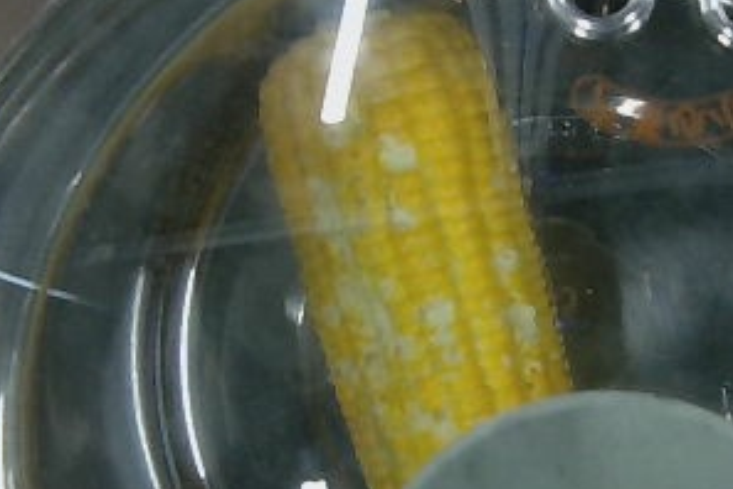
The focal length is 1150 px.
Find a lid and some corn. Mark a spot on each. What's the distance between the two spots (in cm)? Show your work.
Lid: pixel (188, 295), depth ≈ 23.3 cm
Corn: pixel (425, 282), depth ≈ 22.8 cm
Offset in the image plane ≈ 4.9 cm
Depth offset = 23.3 − 22.8 = 0.5 cm
Total distance = √(offset in the image plane² + depth offset²) = √(4.9² + 0.5²) = 4.9 cm
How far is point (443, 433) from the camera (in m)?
0.23
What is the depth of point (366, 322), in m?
0.23
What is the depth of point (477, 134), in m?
0.23
